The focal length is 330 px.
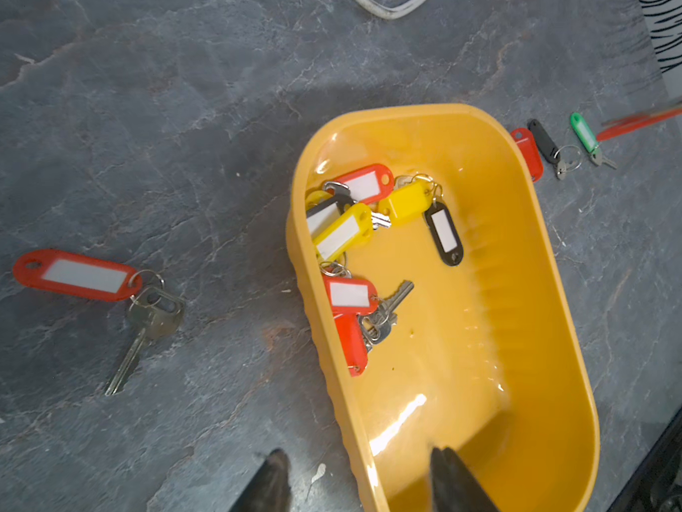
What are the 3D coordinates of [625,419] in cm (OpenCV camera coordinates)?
(29.5, 15.8, 32.1)

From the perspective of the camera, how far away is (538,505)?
0.20 meters

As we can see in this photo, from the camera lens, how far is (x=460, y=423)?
239 millimetres

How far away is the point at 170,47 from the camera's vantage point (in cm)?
20.5

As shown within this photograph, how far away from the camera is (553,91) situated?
0.35m

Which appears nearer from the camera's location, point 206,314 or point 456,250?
point 206,314

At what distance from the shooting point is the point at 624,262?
0.36 metres

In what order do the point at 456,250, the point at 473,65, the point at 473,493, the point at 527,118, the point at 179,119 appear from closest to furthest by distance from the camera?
the point at 473,493, the point at 179,119, the point at 456,250, the point at 473,65, the point at 527,118

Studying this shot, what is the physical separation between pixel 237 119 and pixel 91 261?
109 mm

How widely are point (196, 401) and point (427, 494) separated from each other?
162 mm

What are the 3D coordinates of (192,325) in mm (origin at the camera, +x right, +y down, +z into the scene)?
(-81, 36, 186)

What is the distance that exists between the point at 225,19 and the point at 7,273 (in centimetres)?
17.7

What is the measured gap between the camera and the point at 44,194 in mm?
172

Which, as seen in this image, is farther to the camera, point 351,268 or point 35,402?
point 351,268

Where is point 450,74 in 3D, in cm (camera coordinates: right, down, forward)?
(9.6, -14.7, 29.3)

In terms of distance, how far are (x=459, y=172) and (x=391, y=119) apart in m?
0.10

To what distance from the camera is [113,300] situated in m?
0.16

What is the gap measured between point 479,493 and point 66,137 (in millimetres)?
226

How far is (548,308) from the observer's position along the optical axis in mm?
220

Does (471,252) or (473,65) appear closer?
(471,252)

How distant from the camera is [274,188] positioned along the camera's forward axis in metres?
0.22

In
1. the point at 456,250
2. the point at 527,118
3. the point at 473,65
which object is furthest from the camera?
the point at 527,118

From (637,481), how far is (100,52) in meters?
0.54
